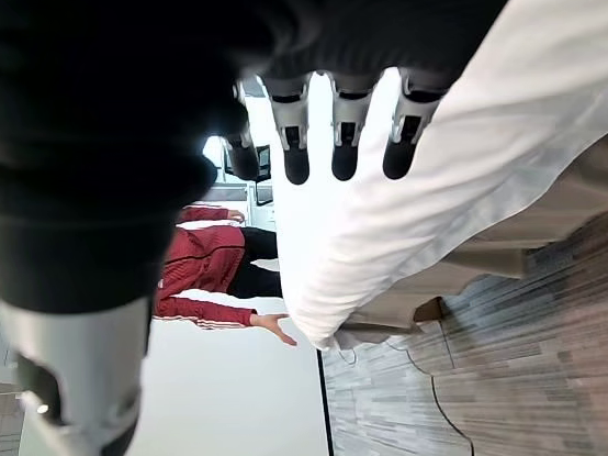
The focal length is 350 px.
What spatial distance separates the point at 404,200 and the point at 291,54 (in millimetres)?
299

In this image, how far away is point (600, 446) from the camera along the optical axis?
0.66 meters

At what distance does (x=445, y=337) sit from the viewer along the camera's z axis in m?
1.09

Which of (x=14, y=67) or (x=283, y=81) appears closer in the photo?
(x=14, y=67)

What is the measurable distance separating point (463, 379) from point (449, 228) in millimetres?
817

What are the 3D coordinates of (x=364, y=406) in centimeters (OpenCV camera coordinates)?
(30.2, 88.7, 172.0)

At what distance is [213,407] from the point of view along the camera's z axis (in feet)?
7.55

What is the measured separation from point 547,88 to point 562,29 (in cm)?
3.1

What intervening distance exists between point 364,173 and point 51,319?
1.098ft

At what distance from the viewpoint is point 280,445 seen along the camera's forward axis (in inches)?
89.94

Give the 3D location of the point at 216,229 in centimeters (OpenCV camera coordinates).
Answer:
(-35.1, 0.5, 137.5)

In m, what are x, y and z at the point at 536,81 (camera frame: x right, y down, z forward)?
(0.132, -0.083, 0.204)

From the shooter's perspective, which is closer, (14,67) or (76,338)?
(14,67)

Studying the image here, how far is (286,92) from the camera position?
4.68 inches

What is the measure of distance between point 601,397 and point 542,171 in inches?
24.88

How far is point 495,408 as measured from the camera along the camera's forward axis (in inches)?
35.62

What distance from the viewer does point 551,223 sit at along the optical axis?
0.45m

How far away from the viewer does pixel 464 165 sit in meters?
0.28

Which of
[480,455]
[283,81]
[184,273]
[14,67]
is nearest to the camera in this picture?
[14,67]

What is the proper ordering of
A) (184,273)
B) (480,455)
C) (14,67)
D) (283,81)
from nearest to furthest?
1. (14,67)
2. (283,81)
3. (480,455)
4. (184,273)

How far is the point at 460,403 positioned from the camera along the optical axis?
1.04 metres

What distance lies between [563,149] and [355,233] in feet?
0.77

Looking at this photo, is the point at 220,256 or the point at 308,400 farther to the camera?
the point at 308,400
